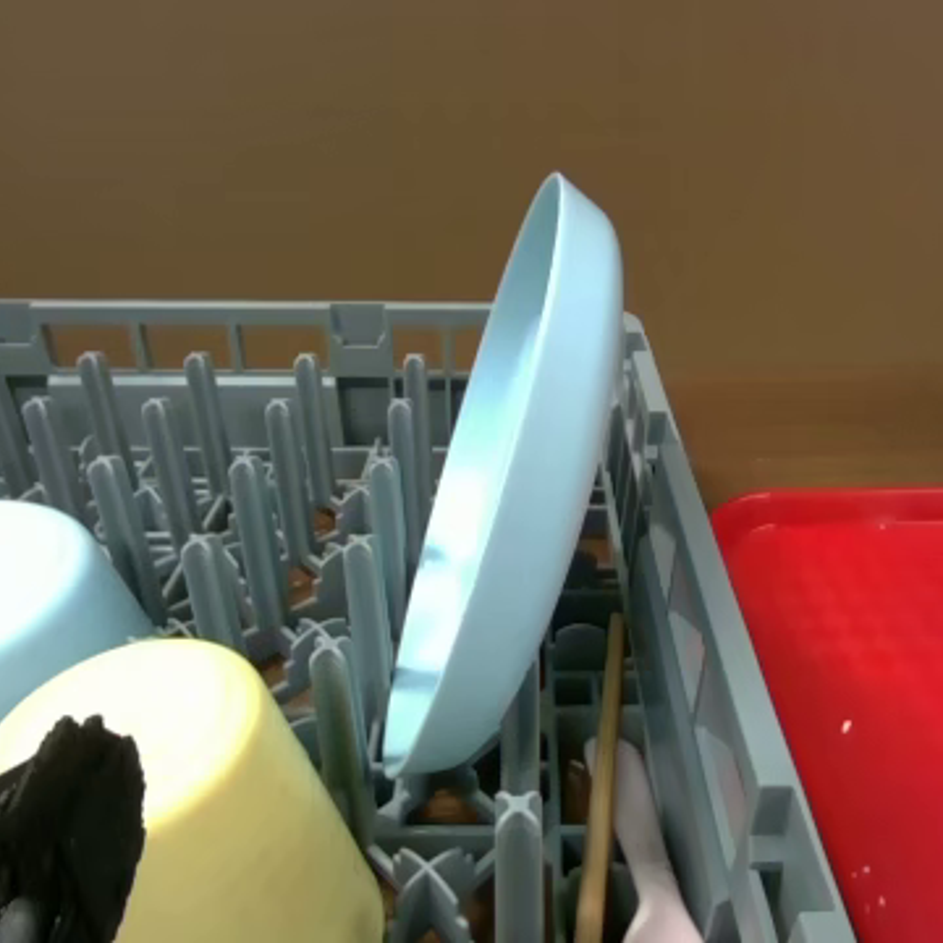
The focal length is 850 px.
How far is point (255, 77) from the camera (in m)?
0.525
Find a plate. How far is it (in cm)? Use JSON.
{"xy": [506, 472], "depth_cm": 17.4}
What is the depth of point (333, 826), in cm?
20.0
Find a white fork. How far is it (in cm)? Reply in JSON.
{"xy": [645, 839], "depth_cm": 24.6}
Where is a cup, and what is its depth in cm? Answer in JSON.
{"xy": [171, 784], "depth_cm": 15.7}
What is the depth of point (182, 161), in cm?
54.6
